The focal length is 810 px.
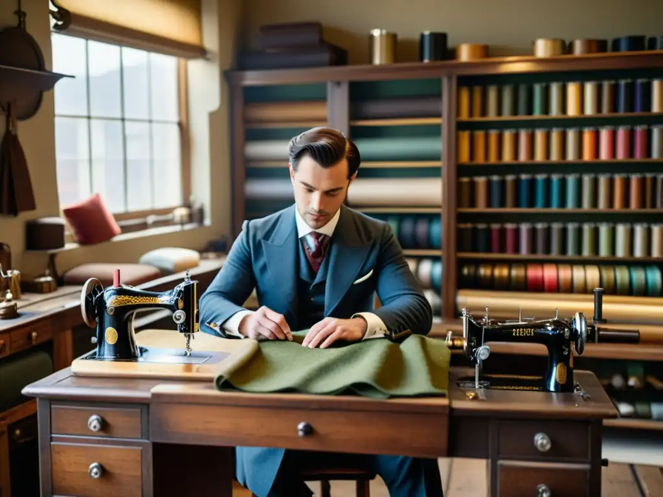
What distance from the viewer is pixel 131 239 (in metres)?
4.91

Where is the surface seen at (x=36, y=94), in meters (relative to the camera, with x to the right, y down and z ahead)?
(-1.46, -0.77, 4.02)

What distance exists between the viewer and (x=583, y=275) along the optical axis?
535 centimetres

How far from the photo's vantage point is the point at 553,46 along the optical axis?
520cm

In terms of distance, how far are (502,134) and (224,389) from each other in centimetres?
367

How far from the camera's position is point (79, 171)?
4695 mm

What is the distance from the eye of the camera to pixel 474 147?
215 inches

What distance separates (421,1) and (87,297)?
13.4 ft

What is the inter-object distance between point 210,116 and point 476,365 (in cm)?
393

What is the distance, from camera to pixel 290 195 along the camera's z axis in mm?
5789

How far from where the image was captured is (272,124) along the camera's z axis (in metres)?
5.86

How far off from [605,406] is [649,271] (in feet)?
11.3

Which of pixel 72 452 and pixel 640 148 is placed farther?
pixel 640 148

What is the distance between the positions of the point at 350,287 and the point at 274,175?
3393mm

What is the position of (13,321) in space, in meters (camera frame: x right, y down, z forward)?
(-1.31, 0.30, 3.33)

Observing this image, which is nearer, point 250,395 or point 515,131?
point 250,395

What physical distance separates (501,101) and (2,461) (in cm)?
376

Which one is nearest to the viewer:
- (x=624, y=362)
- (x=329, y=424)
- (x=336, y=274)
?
(x=329, y=424)

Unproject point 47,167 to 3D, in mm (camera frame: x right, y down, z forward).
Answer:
(-1466, -416, 4184)

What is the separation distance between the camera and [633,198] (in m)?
5.20

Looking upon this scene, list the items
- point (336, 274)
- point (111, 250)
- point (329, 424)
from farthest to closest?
point (111, 250), point (336, 274), point (329, 424)

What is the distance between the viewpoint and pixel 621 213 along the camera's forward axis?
5.59 m
